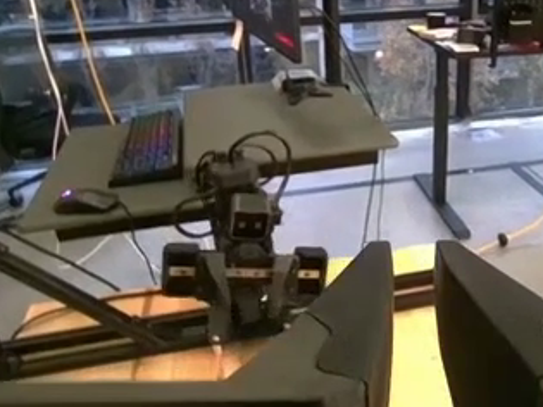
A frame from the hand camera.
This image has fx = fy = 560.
How far are the spot at pixel (257, 111) and the spot at pixel (135, 100) from each other (m)?
Answer: 2.61
Work out how far the spot at pixel (305, 261) is from the spot at pixel (92, 147). Give it in m.
Answer: 1.03
What depth does the camera see the spot at pixel (219, 104) at (m)?
Answer: 1.61
Between the spot at pixel (219, 104) and the spot at pixel (95, 71), how far is it (m)?
Answer: 2.47
Estimate how far from the lens the spot at pixel (92, 147) is. Give it in m.
Answer: 1.55
I'd like to know which is nearer the camera: the spot at pixel (104, 92) or the spot at pixel (257, 111).
Answer: spot at pixel (257, 111)
